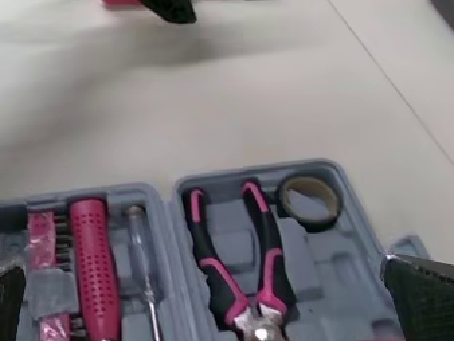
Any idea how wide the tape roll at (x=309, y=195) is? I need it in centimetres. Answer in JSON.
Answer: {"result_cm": 4.4}
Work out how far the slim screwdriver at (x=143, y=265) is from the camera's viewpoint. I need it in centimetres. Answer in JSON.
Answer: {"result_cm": 32.8}
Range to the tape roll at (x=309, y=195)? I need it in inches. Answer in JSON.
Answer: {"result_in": 14.3}
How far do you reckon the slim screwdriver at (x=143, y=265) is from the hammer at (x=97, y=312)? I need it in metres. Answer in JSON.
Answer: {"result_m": 0.043}
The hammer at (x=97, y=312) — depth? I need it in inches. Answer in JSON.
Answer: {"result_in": 12.0}
